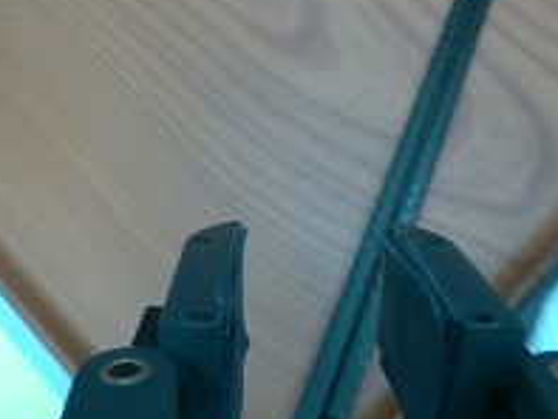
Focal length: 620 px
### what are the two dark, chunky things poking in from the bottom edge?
gripper fingers

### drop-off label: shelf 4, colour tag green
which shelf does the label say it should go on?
it should go on shelf 4.

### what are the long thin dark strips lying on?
they're lying on a flat surface with a wood-grain pattern.

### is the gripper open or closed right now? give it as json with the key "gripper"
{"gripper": "open"}

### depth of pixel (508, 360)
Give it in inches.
2.9 inches

